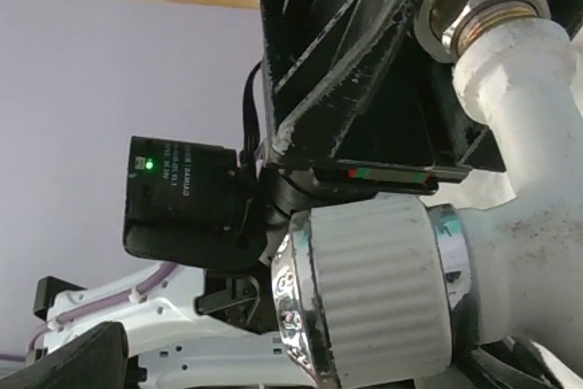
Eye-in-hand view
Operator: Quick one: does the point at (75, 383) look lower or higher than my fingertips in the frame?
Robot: The point at (75, 383) is lower in the frame.
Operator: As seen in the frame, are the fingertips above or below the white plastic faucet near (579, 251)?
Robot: In the frame, the fingertips are below the white plastic faucet near (579, 251).
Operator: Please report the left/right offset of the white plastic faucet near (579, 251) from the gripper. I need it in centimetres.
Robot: Around 5.6 cm to the right.
